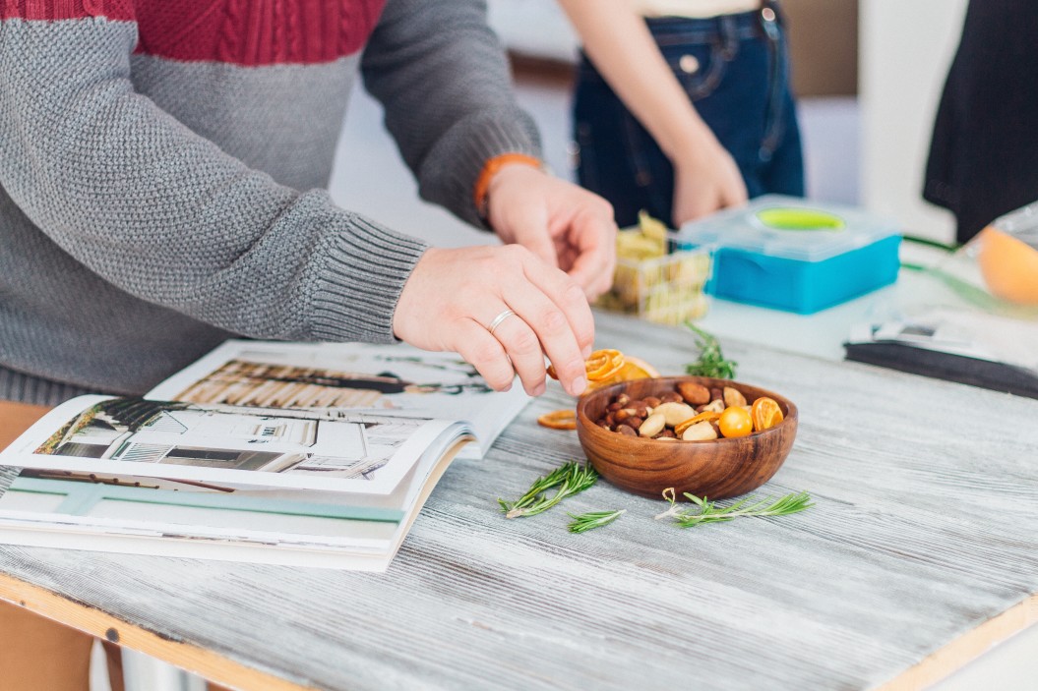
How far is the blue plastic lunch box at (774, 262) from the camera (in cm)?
130.2
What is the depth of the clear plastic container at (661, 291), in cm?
124.7
